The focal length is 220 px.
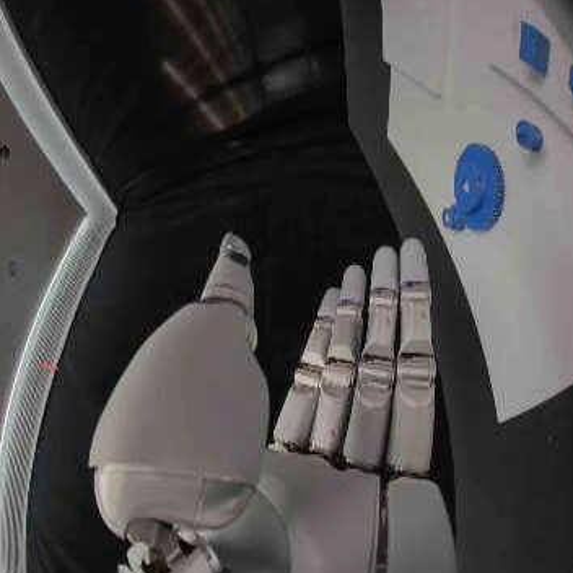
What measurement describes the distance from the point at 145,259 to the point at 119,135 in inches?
30.35

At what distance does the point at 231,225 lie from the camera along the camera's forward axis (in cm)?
104.9

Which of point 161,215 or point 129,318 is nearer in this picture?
point 129,318

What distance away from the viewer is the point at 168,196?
1379mm

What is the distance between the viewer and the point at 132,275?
1.07 metres

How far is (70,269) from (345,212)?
1.74m

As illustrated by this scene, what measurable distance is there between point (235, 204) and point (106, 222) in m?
1.17

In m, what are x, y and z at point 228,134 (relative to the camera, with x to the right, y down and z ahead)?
(-0.329, -0.748, 1.201)

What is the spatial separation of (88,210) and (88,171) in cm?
26.7

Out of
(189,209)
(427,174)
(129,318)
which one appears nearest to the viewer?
(427,174)

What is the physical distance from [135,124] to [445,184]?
1.61 metres

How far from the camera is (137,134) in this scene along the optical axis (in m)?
1.12

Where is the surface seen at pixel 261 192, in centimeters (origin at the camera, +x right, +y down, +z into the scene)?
(-12.6, -39.4, 111.7)

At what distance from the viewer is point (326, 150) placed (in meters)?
1.19

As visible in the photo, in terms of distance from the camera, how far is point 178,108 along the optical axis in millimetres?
1057

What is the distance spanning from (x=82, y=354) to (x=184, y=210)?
0.93m

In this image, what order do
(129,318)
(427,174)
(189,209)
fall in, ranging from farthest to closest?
1. (189,209)
2. (129,318)
3. (427,174)

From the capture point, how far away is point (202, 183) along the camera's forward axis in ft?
4.35

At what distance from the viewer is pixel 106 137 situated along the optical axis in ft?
3.57

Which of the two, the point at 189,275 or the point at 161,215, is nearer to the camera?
the point at 189,275

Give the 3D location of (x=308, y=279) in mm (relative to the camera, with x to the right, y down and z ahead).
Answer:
(81, -22, 814)

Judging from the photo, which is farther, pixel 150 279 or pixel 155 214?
pixel 155 214

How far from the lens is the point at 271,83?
100.0cm
